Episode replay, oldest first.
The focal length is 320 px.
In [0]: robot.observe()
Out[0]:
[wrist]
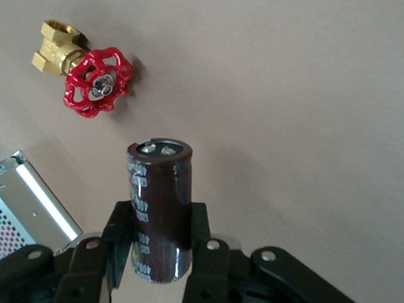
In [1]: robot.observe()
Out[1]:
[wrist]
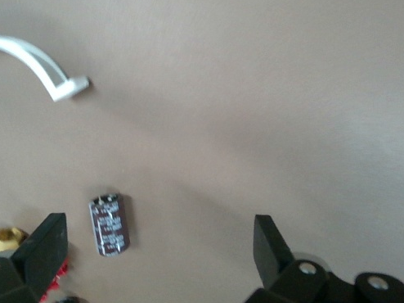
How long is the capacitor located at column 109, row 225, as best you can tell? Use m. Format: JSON {"result_m": 0.053}
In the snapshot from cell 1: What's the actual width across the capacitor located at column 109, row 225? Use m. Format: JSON {"result_m": 0.030}
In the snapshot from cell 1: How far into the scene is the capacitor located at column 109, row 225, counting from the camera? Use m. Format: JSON {"result_m": 0.277}
